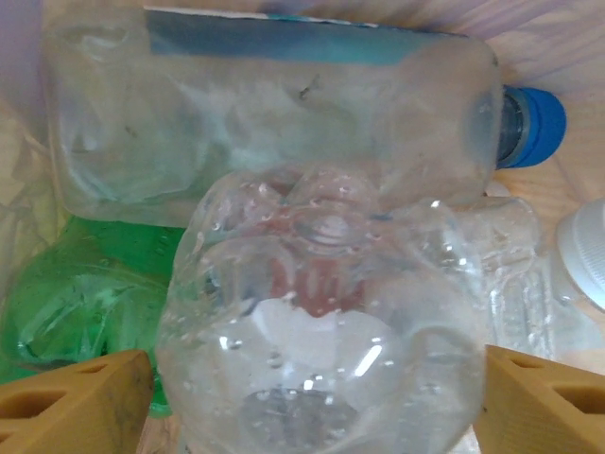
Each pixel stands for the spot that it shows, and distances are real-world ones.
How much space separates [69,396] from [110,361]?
1.5 centimetres

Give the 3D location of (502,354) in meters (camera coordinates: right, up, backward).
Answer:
(0.046, -0.029, -0.083)

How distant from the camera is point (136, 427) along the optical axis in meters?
0.088

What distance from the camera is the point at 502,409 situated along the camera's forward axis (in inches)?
2.99

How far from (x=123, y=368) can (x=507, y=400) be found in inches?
3.19

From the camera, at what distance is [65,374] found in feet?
0.252

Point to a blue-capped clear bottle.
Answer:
(274,113)

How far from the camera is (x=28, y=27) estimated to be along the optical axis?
0.222m

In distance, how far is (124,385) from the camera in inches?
3.23

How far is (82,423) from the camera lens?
6.7 cm

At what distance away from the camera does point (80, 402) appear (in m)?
0.067

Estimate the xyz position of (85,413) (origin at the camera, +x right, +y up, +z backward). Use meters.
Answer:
(-0.039, -0.034, -0.068)

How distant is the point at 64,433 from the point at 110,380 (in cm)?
1.4

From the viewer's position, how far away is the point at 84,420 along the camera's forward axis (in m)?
0.068
